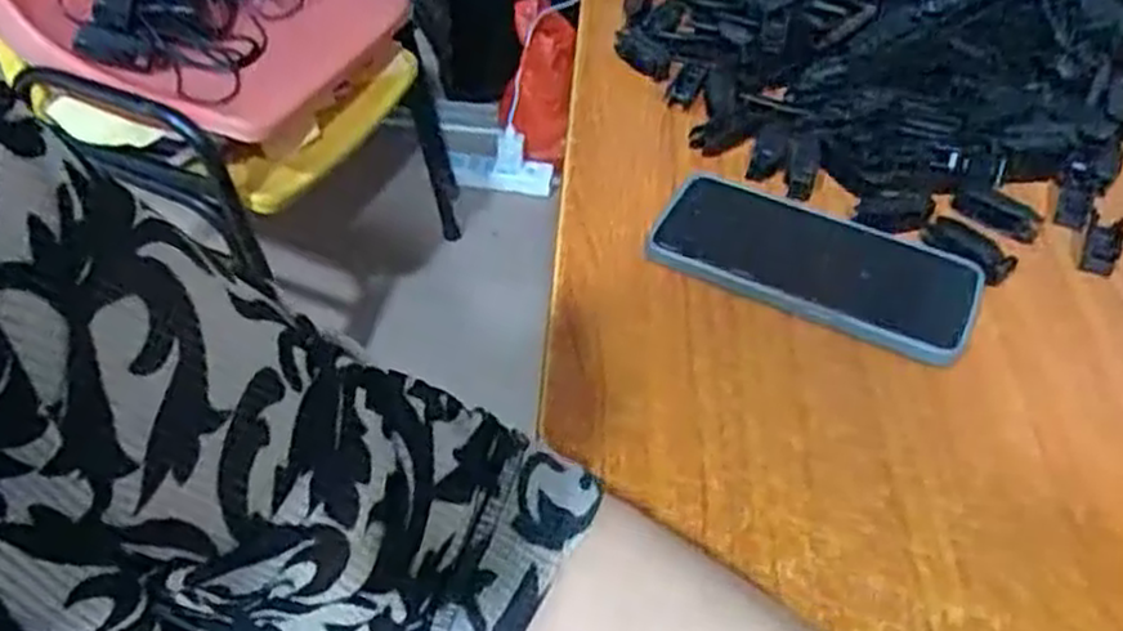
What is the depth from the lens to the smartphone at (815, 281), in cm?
49.6
